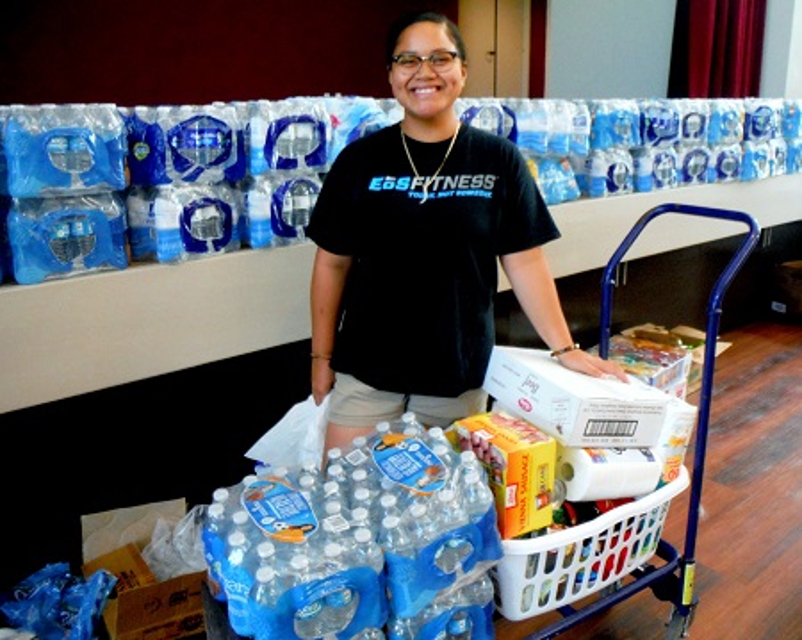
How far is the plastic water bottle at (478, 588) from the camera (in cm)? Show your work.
Edges: (483, 573), (483, 606)
Physical size ≈ 6.0 cm
Size in pixels = 606 − 573 = 33 px
Focal length ≈ 750 px
Distance from the camera = focal length × physical size / size in pixels = 750 × 6.0 / 33 = 136.4 cm
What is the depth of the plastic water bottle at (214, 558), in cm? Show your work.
Edges: (217, 502), (214, 598)
Physical size ≈ 16.0 cm
Size in pixels = √((217 − 214)² + (598 − 502)²) = 96 px
Distance from the camera = focal length × physical size / size in pixels = 750 × 16.0 / 96 = 125.0 cm
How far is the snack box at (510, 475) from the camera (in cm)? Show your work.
Edges: (487, 412), (549, 527)
Physical size ≈ 24.5 cm
Size in pixels = √((549 − 487)² + (527 − 412)²) = 131 px
Distance from the camera = focal length × physical size / size in pixels = 750 × 24.5 / 131 = 140.3 cm
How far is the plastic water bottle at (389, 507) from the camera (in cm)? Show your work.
Edges: (388, 493), (388, 516)
Physical size ≈ 3.9 cm
Size in pixels = 516 − 493 = 23 px
Distance from the camera = focal length × physical size / size in pixels = 750 × 3.9 / 23 = 127.2 cm
